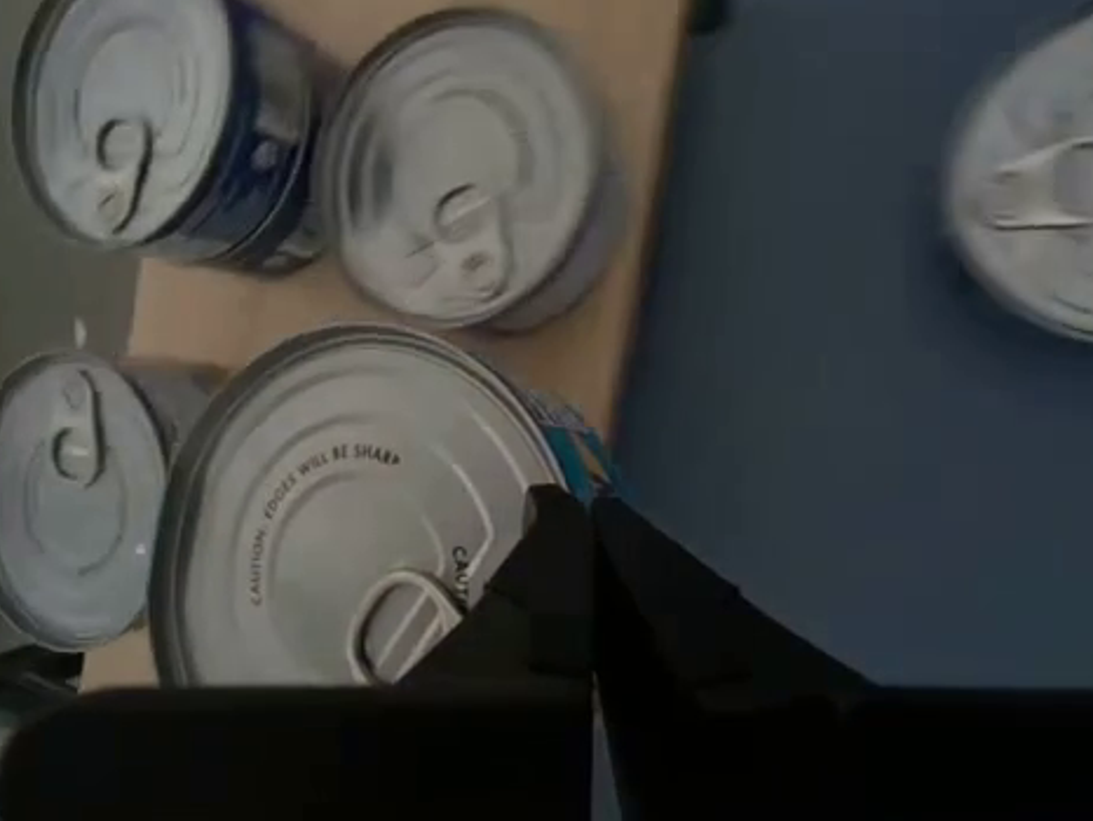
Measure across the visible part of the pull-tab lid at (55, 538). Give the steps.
True size: about 8.5 cm
Endpoints: (38, 640), (87, 356)
Apparent size = sqrt((87 - 38)^2 + (640 - 356)^2) = 288 px
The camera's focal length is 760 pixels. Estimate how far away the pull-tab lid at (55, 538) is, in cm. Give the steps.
Depth = focal length * true size / apparent size = 760 * 8.5 / 288 = 22.4 cm
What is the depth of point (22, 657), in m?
0.365
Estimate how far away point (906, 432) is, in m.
0.223
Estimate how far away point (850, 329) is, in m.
0.230
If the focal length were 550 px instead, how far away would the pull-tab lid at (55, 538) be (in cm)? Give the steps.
Depth = focal length * true size / apparent size = 550 * 8.5 / 288 = 16.2 cm
